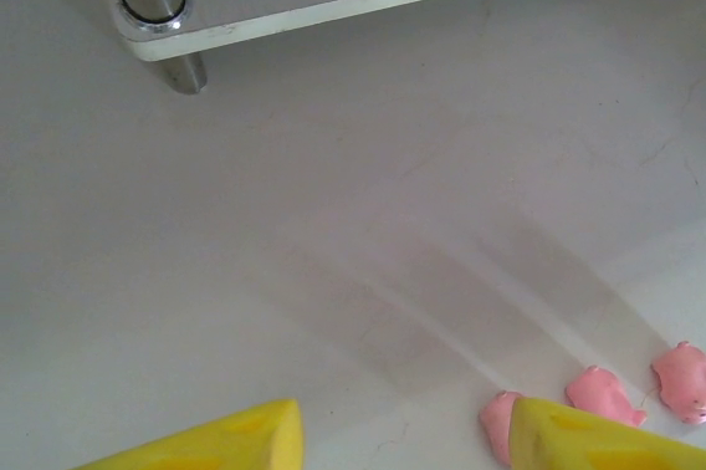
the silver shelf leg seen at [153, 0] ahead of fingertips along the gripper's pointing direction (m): 0.163
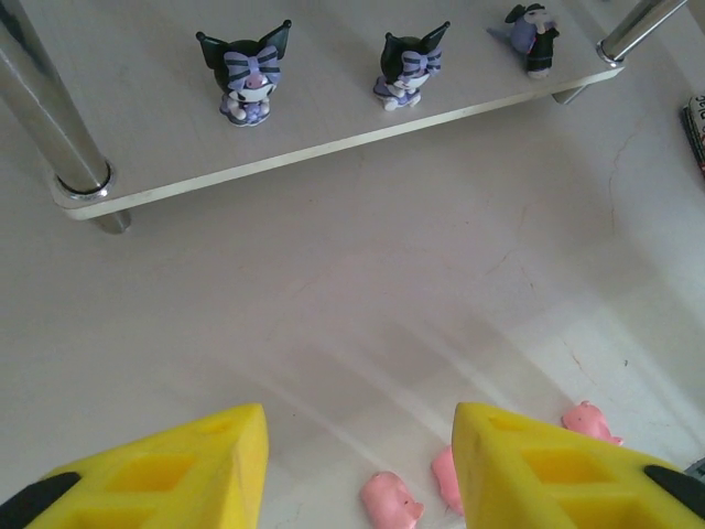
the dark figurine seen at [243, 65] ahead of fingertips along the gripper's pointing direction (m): 0.190
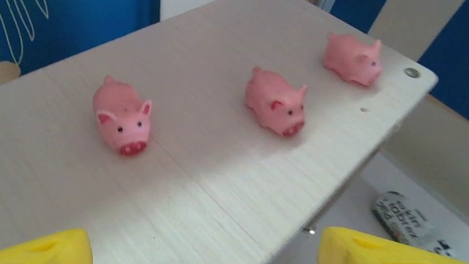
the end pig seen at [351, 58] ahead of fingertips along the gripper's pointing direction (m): 0.178
